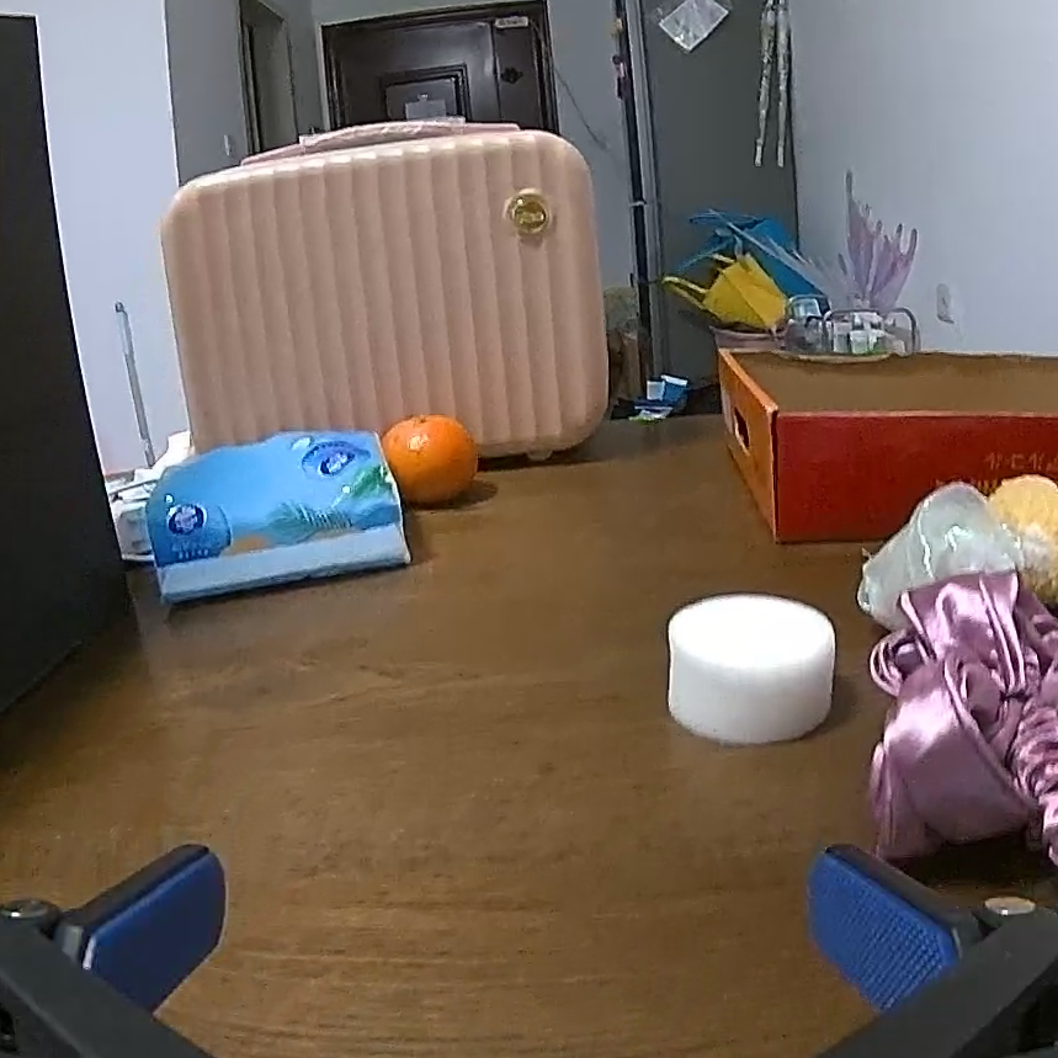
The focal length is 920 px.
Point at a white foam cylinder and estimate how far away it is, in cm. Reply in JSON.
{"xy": [747, 662], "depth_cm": 30.2}
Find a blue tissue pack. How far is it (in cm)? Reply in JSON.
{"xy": [294, 506], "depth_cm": 46.2}
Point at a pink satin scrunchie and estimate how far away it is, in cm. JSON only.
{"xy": [979, 756], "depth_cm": 20.7}
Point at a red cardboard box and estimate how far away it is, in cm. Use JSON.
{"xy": [835, 445], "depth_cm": 44.8}
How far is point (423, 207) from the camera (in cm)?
57.2
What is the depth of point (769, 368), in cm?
65.3
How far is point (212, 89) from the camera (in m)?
2.716
